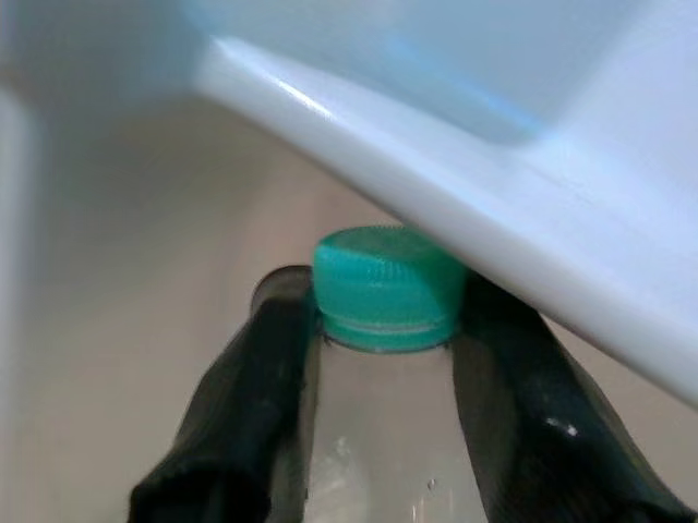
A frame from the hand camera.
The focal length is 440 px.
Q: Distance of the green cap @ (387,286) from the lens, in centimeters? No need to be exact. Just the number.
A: 7
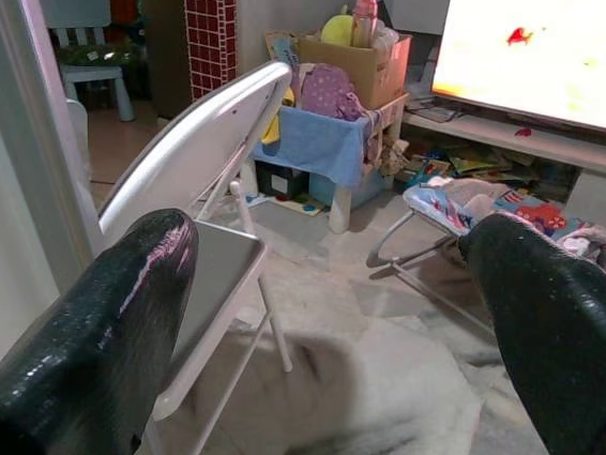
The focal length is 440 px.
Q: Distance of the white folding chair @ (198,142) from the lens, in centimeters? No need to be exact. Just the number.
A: 42
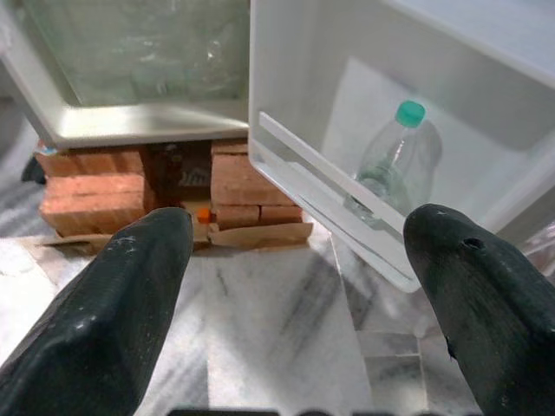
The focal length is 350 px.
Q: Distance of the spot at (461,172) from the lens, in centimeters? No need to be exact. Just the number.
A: 39
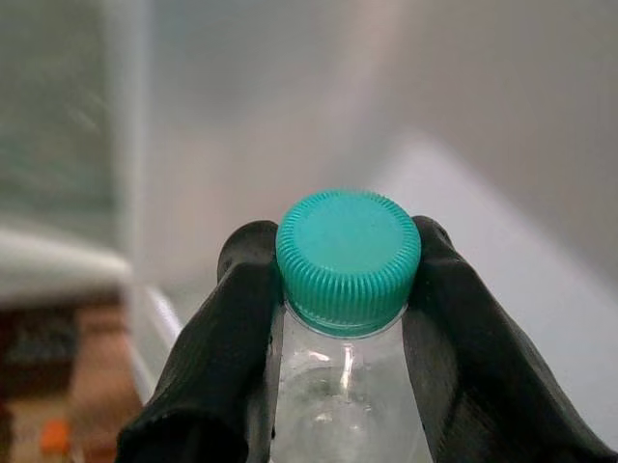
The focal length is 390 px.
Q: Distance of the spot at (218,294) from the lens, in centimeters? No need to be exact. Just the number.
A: 7
